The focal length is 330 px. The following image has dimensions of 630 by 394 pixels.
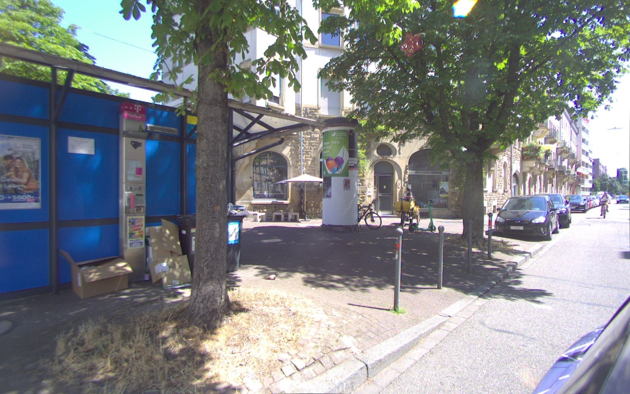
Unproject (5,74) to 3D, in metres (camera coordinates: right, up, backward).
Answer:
(-3.67, 1.38, -3.92)

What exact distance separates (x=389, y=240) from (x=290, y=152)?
8.88 meters

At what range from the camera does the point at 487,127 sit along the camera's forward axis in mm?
8565

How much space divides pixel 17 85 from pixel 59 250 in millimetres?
2028

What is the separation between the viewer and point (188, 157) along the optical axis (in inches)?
221

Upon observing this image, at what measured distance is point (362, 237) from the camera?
987cm

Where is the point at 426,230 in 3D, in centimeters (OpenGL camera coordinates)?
(430, -134, -1208)

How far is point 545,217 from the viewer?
37.6ft

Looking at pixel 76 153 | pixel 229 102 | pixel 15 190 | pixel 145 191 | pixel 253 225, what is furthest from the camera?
pixel 253 225

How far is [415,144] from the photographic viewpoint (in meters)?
18.6

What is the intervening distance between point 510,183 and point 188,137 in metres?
26.4

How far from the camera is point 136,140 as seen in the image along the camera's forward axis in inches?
187

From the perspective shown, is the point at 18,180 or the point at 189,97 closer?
the point at 189,97

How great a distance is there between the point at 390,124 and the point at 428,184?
1344 centimetres

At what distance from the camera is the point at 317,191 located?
17.2 metres

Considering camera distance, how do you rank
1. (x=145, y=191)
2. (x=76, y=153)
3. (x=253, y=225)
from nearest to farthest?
(x=76, y=153) → (x=145, y=191) → (x=253, y=225)

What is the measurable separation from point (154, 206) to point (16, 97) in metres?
2.12

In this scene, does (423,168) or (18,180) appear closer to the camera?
(18,180)

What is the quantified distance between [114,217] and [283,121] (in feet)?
11.4

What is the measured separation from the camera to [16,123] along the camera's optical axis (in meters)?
4.01

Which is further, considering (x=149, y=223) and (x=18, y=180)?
(x=149, y=223)

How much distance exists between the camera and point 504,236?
10.9 m

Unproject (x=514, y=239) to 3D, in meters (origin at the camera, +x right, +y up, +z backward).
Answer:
(6.53, -1.43, -10.44)
